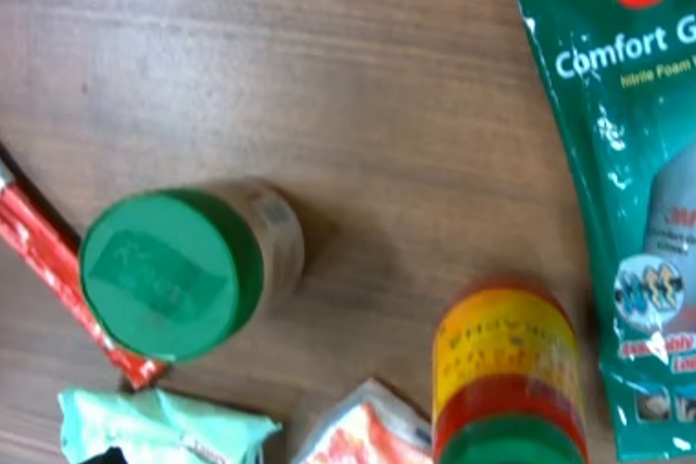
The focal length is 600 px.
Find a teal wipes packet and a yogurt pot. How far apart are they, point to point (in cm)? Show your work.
Teal wipes packet: pixel (189, 442), depth ≈ 30.4 cm
Yogurt pot: pixel (193, 250), depth ≈ 21.9 cm
Gap across the image ≈ 10.2 cm
Depth gap = 30.4 − 21.9 = 8.5 cm
Straight-line distance = √(gap across the image² + depth gap²) = √(10.2² + 8.5²) = 13.3 cm
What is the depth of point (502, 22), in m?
0.267
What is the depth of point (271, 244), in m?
0.250
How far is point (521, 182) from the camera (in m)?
0.281
